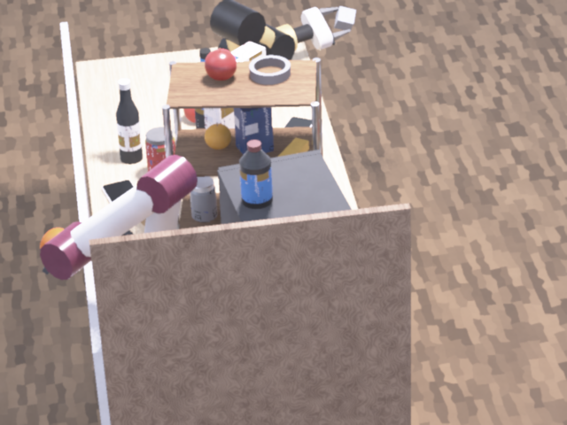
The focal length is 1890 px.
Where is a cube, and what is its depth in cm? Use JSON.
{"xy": [345, 19], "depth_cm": 529.2}
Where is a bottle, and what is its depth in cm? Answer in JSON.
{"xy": [128, 126], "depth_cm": 484.5}
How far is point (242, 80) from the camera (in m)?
4.481
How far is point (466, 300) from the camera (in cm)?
539.3
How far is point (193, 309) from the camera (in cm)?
403.3
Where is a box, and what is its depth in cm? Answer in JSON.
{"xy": [253, 127], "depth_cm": 450.8}
